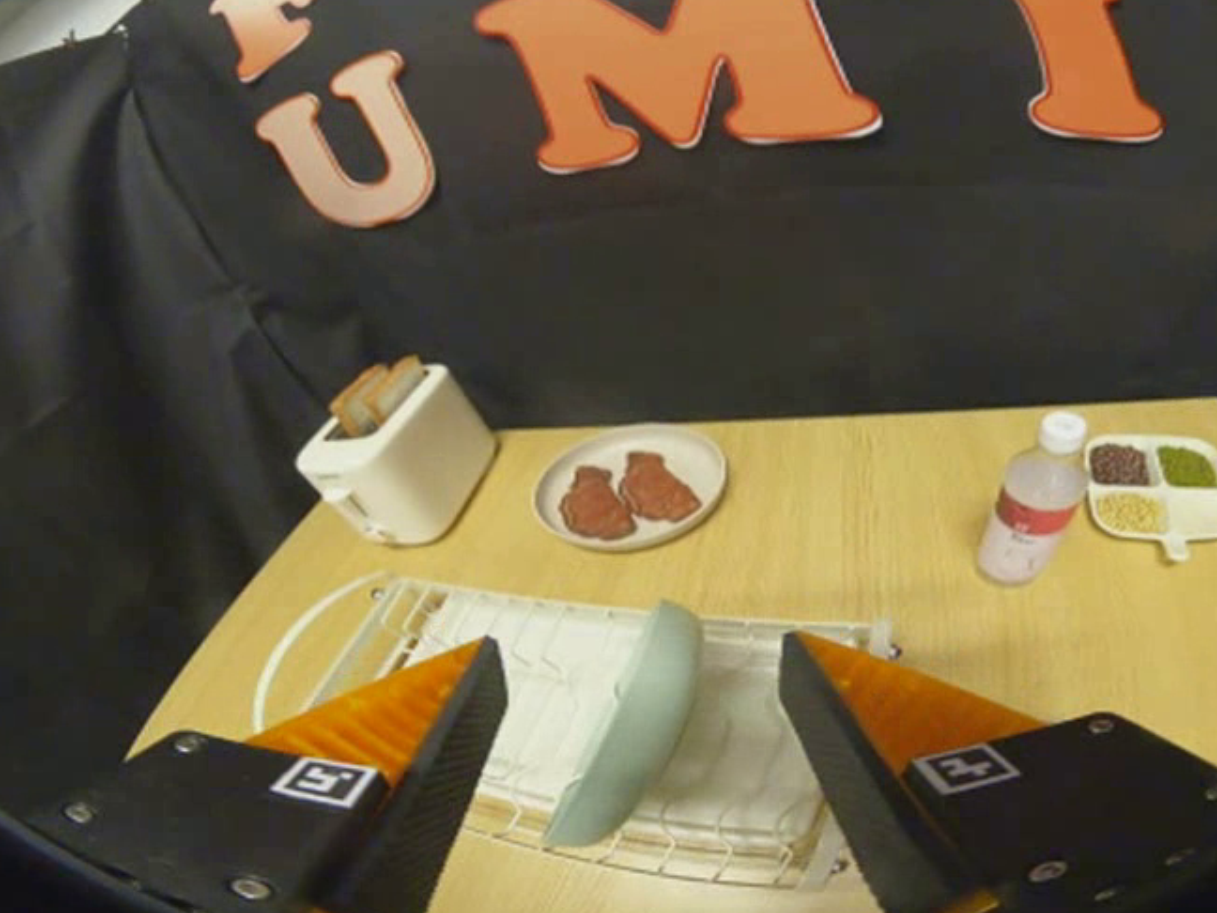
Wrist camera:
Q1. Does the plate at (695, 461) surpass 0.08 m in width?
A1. Yes.

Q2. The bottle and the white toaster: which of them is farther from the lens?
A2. The white toaster.

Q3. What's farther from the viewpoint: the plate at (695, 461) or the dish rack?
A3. The plate.

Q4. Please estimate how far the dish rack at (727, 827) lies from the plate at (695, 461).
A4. Around 0.400 m.

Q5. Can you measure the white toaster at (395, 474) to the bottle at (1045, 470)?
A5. Around 0.566 m.

